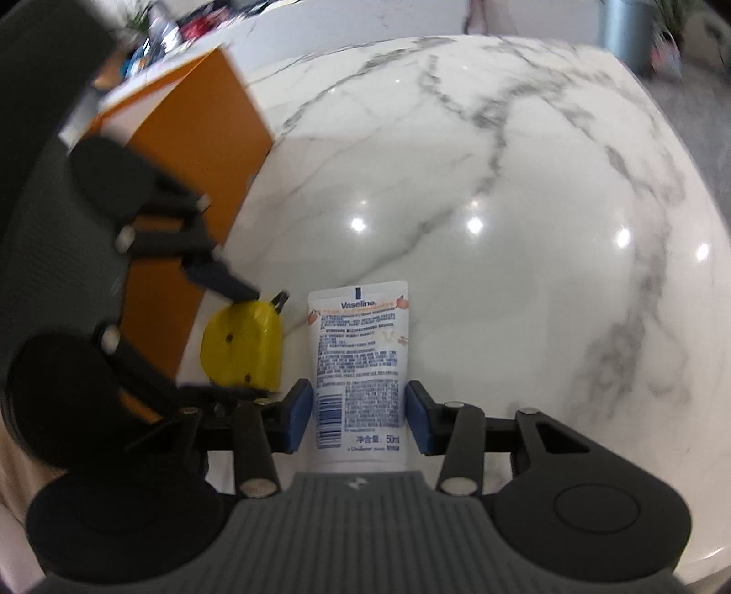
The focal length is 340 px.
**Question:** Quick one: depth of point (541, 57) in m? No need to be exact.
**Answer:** 0.28

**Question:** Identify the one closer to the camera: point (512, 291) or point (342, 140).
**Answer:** point (512, 291)

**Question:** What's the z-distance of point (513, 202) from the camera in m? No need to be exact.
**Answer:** 0.20

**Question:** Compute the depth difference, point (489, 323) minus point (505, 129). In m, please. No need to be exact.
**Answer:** -0.06

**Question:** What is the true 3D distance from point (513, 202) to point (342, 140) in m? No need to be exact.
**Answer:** 0.16

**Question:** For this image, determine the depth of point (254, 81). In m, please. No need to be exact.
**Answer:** 0.41

